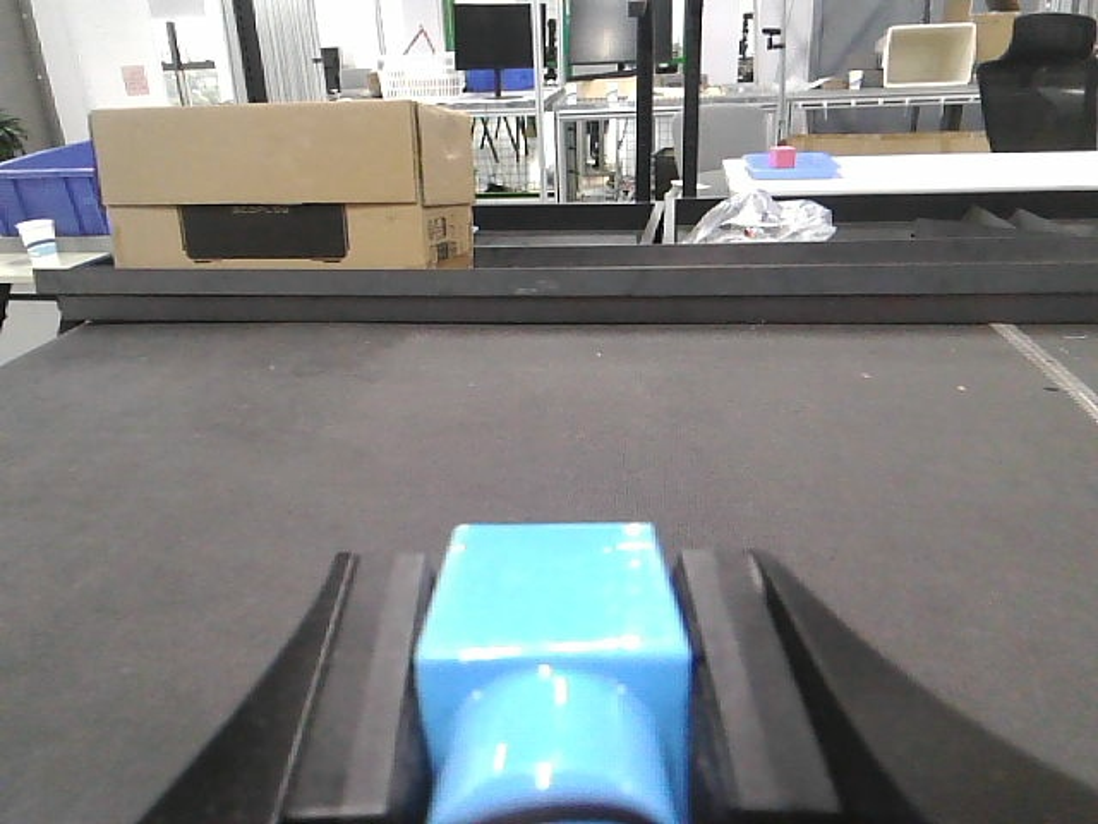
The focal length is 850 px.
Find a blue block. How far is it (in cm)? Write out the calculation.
Location: (555, 648)
Edges: (416, 673), (690, 673)
Size in the image = 690 - 416 = 274 px
True size ≈ 2.9 cm
Distance = focal length * true size / size in the image = 850 * 2.9 / 274 = 9.0 cm
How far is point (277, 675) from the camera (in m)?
0.090
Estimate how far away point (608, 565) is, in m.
0.105
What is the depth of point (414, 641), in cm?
9.2
